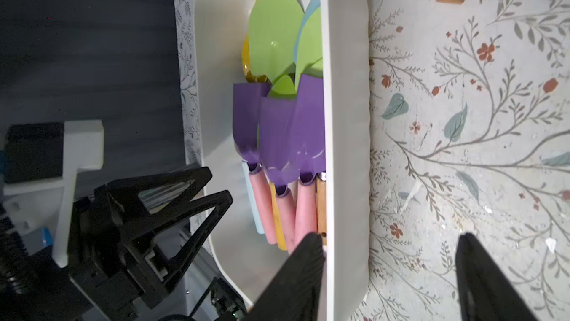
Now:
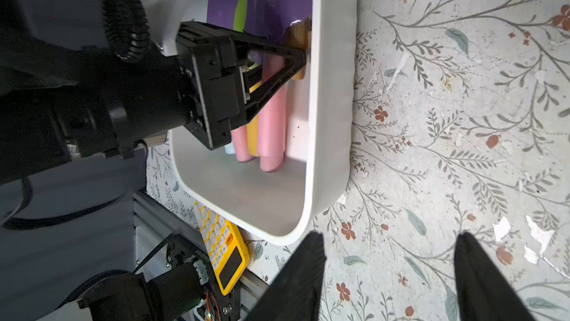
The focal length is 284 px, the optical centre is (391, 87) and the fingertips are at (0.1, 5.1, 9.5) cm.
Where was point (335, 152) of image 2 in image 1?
[354, 272]
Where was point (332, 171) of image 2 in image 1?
[351, 289]
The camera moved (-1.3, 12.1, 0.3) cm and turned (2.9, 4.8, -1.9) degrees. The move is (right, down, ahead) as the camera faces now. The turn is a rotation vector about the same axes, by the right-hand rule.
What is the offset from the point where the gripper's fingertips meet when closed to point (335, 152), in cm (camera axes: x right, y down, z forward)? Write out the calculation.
Match in image 1: (354, 272)
Lens distortion: small
Without the rotation = (354, 272) rotated by (-2.9, -4.8, 1.9) degrees = (321, 295)
Parallax in y = 295 - 152 = 143 px
Pixels from centre = 295 - 87 = 208 px
Depth = (focal length · move down - pixels from centre · move ahead) / parallax = (284 · 12.1 - 208 · 0.3) / 143 = (3436.4 - 62.4) / 143 = 3374 / 143 = 23.6 cm
Right of the camera ≈ -4.6 cm
Down from the camera ≈ 5.0 cm
From the fingertips = (right, down, depth) - fingertips = (-4.6, 5.0, 23.6) - (0.1, 5.1, 9.5) = (-4.7, -0.1, 14.1) cm
Is that point where the fingertips would close? no
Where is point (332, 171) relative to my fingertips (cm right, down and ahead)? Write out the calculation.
Match in image 1: (351, 289)
Lens distortion: small
Without the rotation = (351, 289) rotated by (-2.9, -4.8, 1.9) degrees = (317, 313)
Parallax in y = 313 - 171 = 142 px
Pixels from centre = 313 - 87 = 226 px
Depth = (focal length · move down - pixels from centre · move ahead) / parallax = (284 · 12.1 - 226 · 0.3) / 142 = (3436.4 - 67.8) / 142 = 3368.6 / 142 = 23.7 cm
Right of the camera ≈ -5.0 cm
Down from the camera ≈ 6.6 cm
From the fingertips = (right, down, depth) - fingertips = (-5.0, 6.6, 23.7) - (0.1, 5.1, 9.5) = (-5.1, 1.5, 14.2) cm
Is that point where the fingertips would close? no
